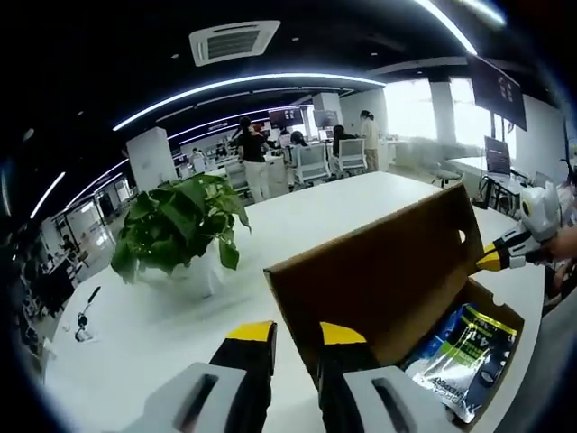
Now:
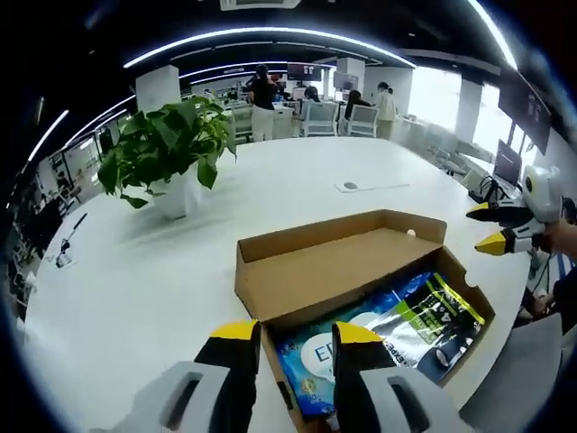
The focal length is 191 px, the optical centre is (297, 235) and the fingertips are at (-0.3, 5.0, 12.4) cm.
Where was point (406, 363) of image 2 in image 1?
[458, 391]
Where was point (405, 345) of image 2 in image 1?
[454, 378]
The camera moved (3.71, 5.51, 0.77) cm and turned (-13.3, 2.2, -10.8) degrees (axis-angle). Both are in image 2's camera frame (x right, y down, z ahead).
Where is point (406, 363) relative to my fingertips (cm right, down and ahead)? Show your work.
Same point in image 1: (458, 391)
Lens distortion: too large to triangulate
Depth ≈ 14.5 cm
Right of the camera ≈ 11.6 cm
Down from the camera ≈ 13.6 cm
From the fingertips = (right, down, depth) − fingertips = (11.6, 13.6, 14.5) − (-0.3, 5.0, 12.4) = (11.9, 8.6, 2.1) cm
Between the fingers? no
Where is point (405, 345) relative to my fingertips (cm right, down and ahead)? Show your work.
Same point in image 1: (454, 378)
Lens distortion: too large to triangulate
Depth ≈ 16.3 cm
Right of the camera ≈ 12.1 cm
Down from the camera ≈ 12.4 cm
From the fingertips = (right, down, depth) − fingertips = (12.1, 12.4, 16.3) − (-0.3, 5.0, 12.4) = (12.4, 7.4, 3.9) cm
Between the fingers? no
